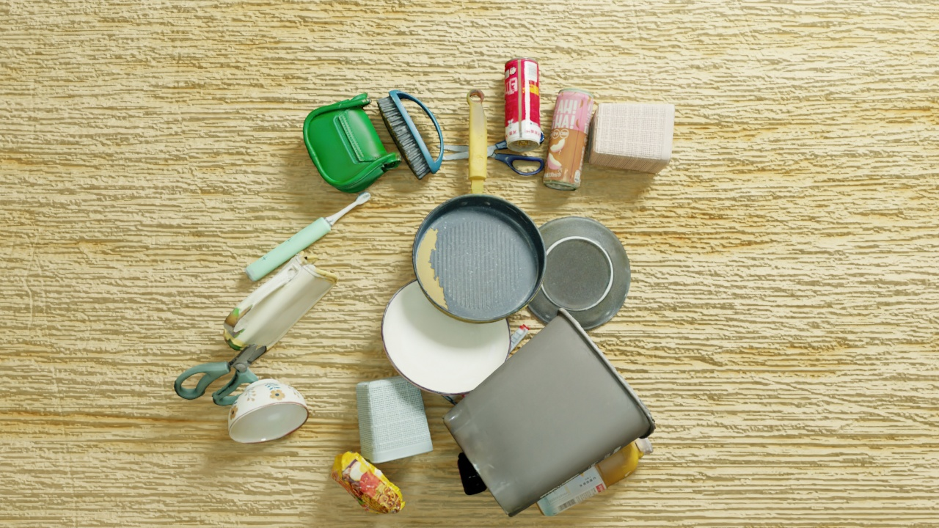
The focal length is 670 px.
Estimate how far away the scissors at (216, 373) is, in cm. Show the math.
Edges: (173, 385), (266, 350)
Physical size parallel to the image plane ≈ 14.0 cm
Apparent size = √((266 - 173)² + (385 - 350)²) = 99 px
Depth = focal length × physical size / apparent size = 670 × 14.0 / 99 = 94.7 cm
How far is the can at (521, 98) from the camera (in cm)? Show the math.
Edges: (523, 57), (524, 151)
Physical size parallel to the image plane ≈ 14.3 cm
Apparent size = √((524 - 523)² + (151 - 57)²) = 94 px
Depth = focal length × physical size / apparent size = 670 × 14.3 / 94 = 101.9 cm
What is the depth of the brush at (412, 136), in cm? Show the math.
Edges: (391, 90), (436, 172)
Physical size parallel to the image plane ≈ 14.3 cm
Apparent size = √((436 - 391)² + (172 - 90)²) = 94 px
Depth = focal length × physical size / apparent size = 670 × 14.3 / 94 = 101.9 cm
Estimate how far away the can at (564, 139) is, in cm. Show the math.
Edges: (577, 88), (559, 189)
Physical size parallel to the image plane ≈ 15.7 cm
Apparent size = √((577 - 559)² + (189 - 88)²) = 103 px
Depth = focal length × physical size / apparent size = 670 × 15.7 / 103 = 102.1 cm
